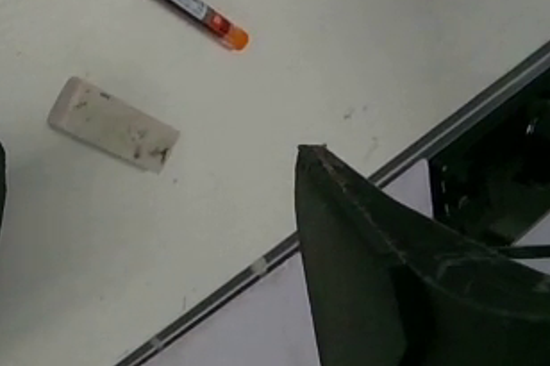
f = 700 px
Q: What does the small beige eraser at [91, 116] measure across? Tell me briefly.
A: Best guess: 2.1 cm.
